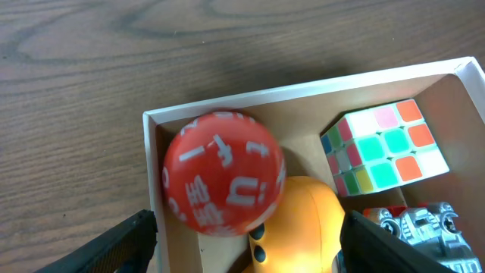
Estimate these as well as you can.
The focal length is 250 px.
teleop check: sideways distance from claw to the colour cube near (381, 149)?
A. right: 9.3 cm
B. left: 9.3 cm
A
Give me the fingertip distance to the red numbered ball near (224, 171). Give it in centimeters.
2.2 cm
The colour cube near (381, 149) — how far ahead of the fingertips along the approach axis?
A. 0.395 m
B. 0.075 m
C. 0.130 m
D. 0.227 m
B
